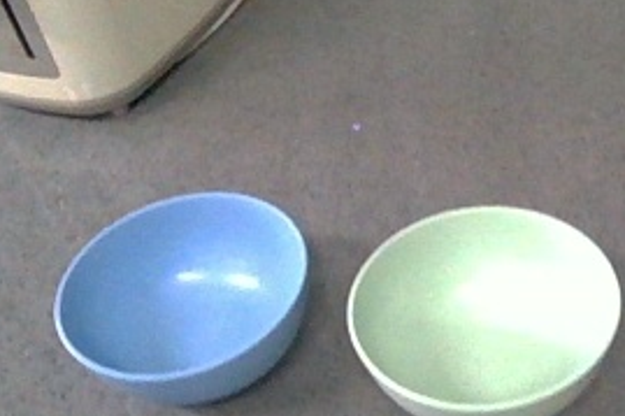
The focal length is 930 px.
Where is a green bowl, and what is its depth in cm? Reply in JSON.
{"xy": [482, 314], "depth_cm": 50.7}
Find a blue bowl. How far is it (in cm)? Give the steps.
Position in the image: (177, 307)
Opposite edges: (56, 299), (305, 299)
Size in pixels = 305 - 56 = 249 px
True size ~ 12.9 cm
Depth = focal length * true size / size in pixels = 930 * 12.9 / 249 = 48.2 cm
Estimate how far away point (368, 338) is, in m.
0.46
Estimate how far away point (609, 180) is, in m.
0.58
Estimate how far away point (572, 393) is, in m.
0.43
